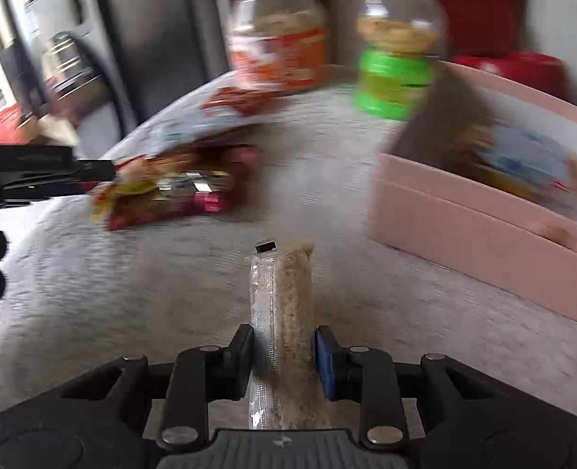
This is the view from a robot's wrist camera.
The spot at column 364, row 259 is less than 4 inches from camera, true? no
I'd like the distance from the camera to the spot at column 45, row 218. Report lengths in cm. 28.7 centimeters
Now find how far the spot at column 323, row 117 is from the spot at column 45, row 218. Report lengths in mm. 304 millimeters
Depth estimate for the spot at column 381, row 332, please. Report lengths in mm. 184 millimeters
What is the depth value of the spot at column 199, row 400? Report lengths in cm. 6.6 centimeters
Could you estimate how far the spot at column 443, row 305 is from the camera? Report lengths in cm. 19.0 centimeters
